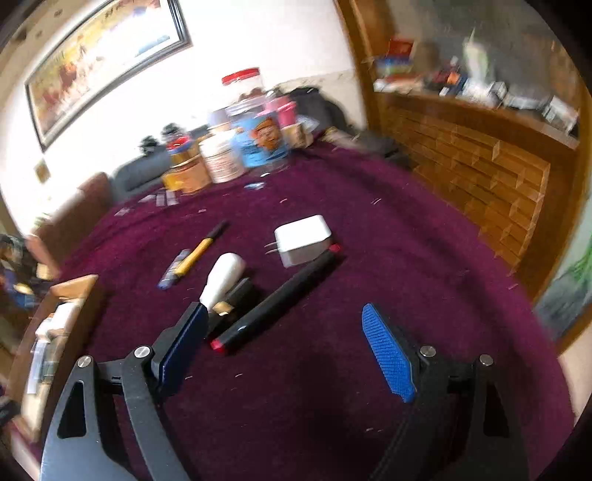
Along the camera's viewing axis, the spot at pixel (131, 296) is 10 in out.
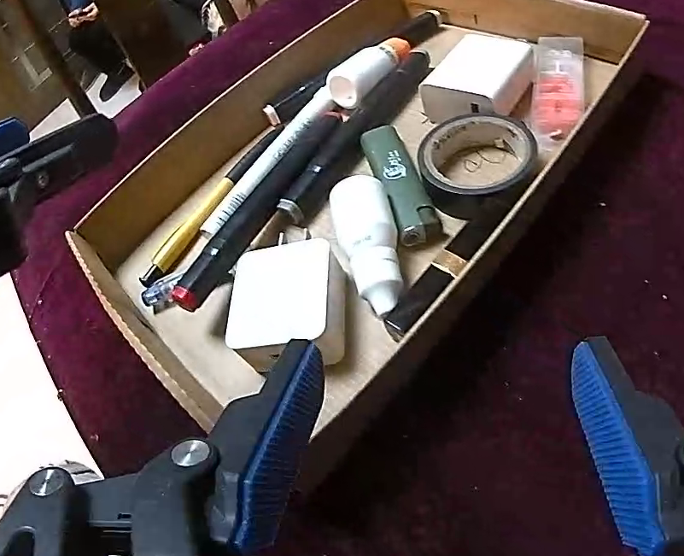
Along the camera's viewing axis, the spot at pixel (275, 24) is 17 in out.
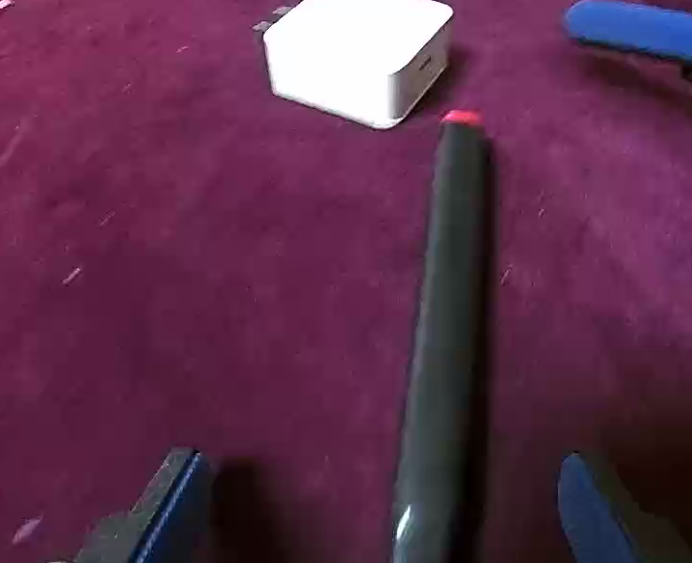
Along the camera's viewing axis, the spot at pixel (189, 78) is 8 in out.
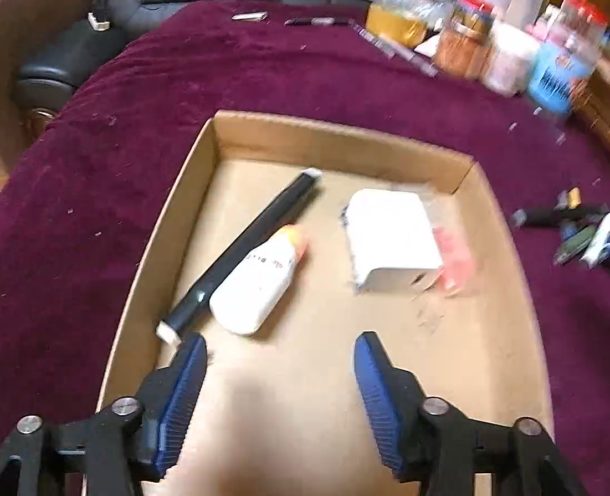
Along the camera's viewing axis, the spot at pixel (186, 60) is 13 in out.
